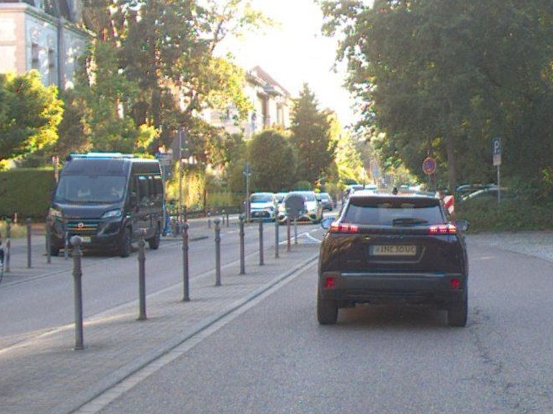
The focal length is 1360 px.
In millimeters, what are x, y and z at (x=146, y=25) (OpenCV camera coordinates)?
(-7359, -9980, 80198)

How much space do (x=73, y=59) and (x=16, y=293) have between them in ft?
183

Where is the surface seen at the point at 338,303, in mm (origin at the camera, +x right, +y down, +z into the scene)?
(703, 1037, 15542)

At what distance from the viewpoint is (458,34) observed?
47.4 metres

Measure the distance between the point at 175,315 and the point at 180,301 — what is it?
2.67m

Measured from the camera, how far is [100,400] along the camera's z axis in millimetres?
10278

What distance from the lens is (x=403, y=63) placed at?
60000 millimetres

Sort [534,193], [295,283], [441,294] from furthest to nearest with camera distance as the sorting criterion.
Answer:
[534,193], [295,283], [441,294]

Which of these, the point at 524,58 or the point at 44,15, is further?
the point at 44,15

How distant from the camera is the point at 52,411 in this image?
9.62 m

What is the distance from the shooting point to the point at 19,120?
4944cm

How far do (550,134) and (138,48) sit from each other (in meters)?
36.5

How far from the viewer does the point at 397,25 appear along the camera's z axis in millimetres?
49434

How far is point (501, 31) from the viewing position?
49046 millimetres

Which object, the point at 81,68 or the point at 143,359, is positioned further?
the point at 81,68

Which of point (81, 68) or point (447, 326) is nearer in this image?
point (447, 326)

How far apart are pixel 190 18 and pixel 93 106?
1007 centimetres

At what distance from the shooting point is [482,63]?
58.5m

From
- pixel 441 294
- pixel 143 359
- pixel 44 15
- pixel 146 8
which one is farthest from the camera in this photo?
pixel 146 8

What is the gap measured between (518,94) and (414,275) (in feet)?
118

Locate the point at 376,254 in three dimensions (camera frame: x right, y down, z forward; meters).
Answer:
(1.10, 0.50, 15.04)

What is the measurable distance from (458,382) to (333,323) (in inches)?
179

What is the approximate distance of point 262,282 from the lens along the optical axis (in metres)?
22.3
